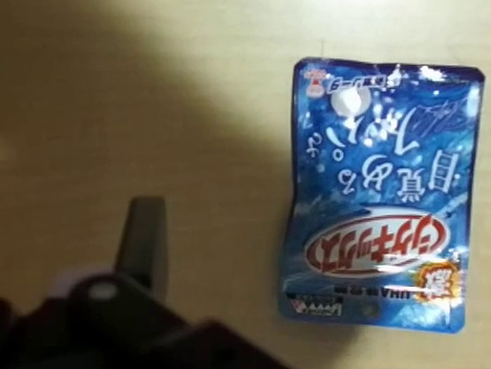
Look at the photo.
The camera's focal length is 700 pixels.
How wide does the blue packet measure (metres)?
0.079
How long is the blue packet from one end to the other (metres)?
0.119
